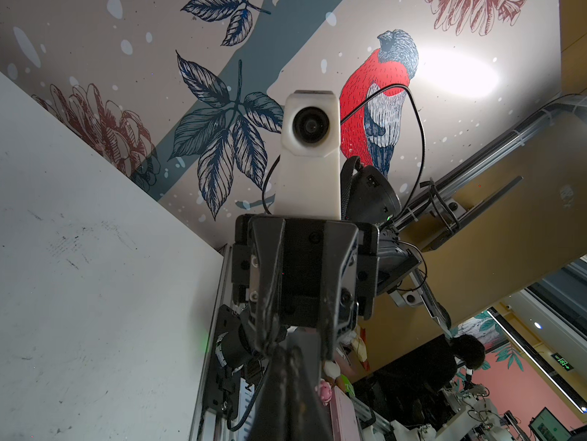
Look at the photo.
From this vantage point, how far off is the spot at column 227, row 92 in millimetres? -> 536 millimeters
From this vantage point, how far off is the spot at column 71, row 401 in millimetres? -> 277 millimeters
From this vantage point, how far off is the spot at column 169, row 284 in millimetres? -> 485 millimeters
From this vantage point, how far off is the spot at column 486, row 269 in millimetres? -> 979 millimeters
From this vantage point, how far off is the spot at column 418, row 35 in millimetres? -> 514 millimeters
From this vantage point, how far off is the spot at column 210, row 300 in millimetres? -> 551 millimeters
